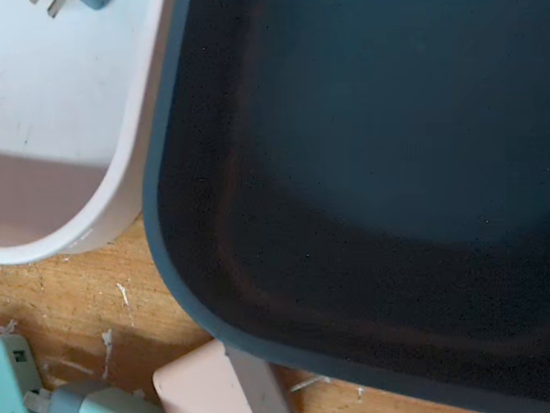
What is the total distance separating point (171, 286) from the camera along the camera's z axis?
17.2 centimetres

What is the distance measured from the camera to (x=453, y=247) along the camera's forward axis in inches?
9.17

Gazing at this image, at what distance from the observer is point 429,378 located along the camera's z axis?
16.4 cm

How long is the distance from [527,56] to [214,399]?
0.167m

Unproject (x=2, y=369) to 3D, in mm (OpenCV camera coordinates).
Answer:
(-115, 64, 210)

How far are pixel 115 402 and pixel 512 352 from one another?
14.3 centimetres

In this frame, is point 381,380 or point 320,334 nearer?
point 381,380

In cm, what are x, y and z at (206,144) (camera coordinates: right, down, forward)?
(-2.9, -2.2, 22.4)

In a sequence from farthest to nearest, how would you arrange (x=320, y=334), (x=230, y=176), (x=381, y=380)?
(x=230, y=176), (x=320, y=334), (x=381, y=380)

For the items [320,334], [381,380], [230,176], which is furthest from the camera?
[230,176]

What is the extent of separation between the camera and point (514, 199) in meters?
0.235

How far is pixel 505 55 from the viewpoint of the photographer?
0.247 metres

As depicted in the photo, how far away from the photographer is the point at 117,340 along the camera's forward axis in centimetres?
23.6

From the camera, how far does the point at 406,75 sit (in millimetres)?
248

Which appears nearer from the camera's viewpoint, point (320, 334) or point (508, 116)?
point (320, 334)

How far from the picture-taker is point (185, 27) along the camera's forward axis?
0.190 m

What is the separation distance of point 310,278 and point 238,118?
0.229 feet

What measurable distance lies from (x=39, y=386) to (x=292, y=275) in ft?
0.396

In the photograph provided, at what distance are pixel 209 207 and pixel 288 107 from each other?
52mm

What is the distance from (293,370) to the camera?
230 millimetres

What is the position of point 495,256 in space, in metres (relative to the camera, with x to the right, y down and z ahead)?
(0.076, 0.019, 0.231)
